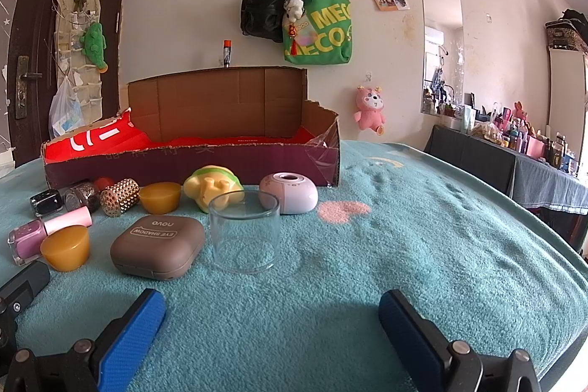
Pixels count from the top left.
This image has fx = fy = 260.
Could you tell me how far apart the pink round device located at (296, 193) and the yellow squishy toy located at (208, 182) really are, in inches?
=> 2.5 inches
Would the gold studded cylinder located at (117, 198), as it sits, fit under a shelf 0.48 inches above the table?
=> no
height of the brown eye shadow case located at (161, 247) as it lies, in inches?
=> 0.7 inches
